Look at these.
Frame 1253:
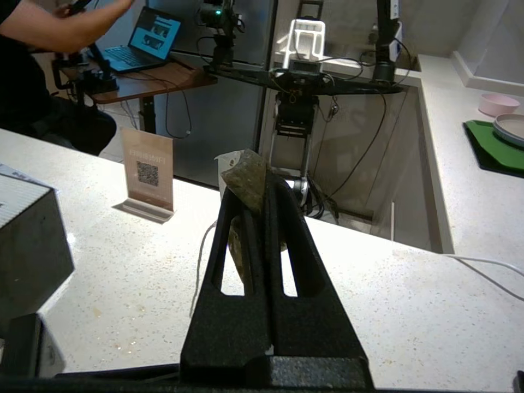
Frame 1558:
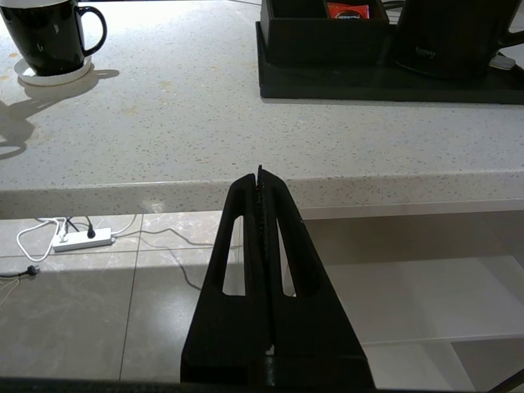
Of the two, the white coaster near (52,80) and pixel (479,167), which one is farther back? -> the white coaster near (52,80)
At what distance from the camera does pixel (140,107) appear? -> about 0.401 m
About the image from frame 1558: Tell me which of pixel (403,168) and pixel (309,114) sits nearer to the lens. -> pixel (403,168)
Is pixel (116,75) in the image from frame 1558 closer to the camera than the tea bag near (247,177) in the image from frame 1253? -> no
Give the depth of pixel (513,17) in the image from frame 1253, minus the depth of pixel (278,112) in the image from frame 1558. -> 0.944 m
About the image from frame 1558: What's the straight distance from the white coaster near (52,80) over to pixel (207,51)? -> about 0.219 m
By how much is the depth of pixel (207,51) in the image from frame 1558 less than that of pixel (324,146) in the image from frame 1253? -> 1.291 m
